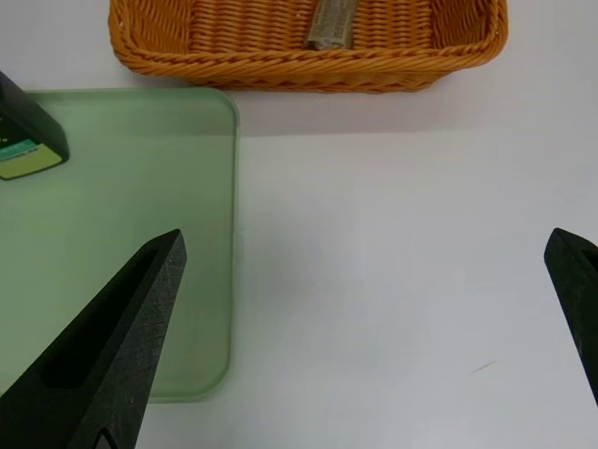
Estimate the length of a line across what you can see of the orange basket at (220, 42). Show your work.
Physical size ≈ 28.6 cm
Edge pixels: (113, 46), (503, 46)
Size in pixels = 503 - 113 = 390 px
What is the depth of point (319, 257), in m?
0.399
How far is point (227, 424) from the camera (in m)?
0.368
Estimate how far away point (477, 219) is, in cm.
40.7
